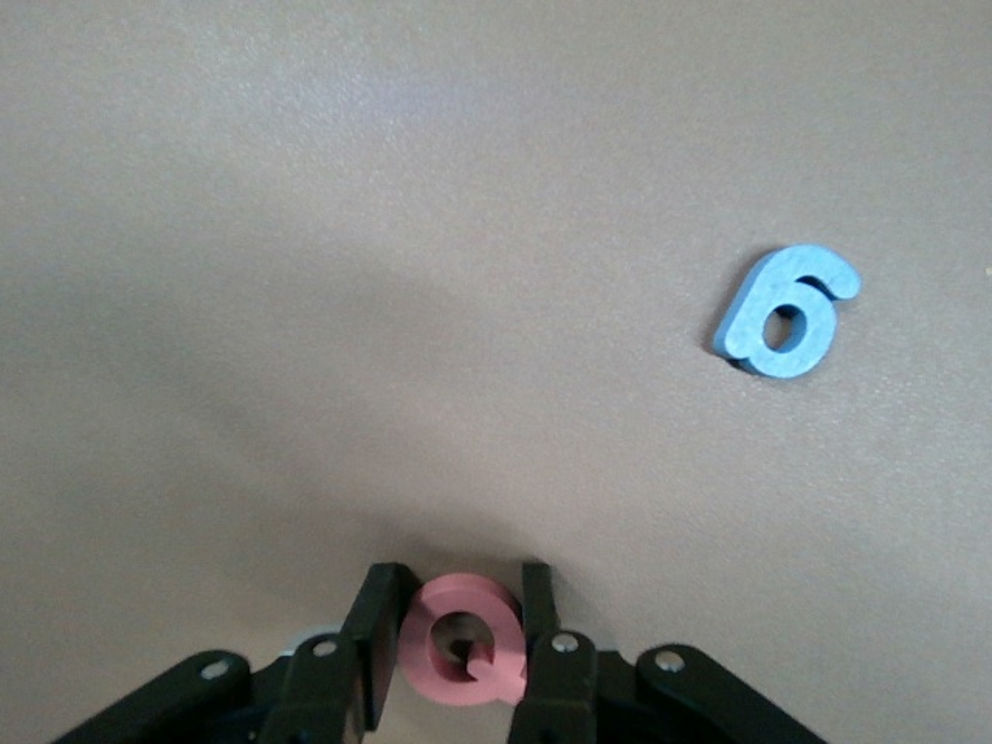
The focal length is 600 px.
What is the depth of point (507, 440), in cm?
15.6
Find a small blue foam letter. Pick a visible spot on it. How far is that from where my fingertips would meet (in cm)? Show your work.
Where the fingertips would meet: at (460, 592), depth ≈ 16.4 cm
Small blue foam letter: at (794, 282), depth ≈ 14.3 cm
Forward = object depth - fingertip depth = 14.3 - 16.4 = -2.1 cm
Right of the fingertips ≈ 8.2 cm
Down from the fingertips ≈ -8.2 cm
Total distance = √(forward² + right² + down²) = √((-2.1)² + 8.2² + (-8.2)²) = 11.8 cm
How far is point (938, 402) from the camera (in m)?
0.154
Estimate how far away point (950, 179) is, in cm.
14.9
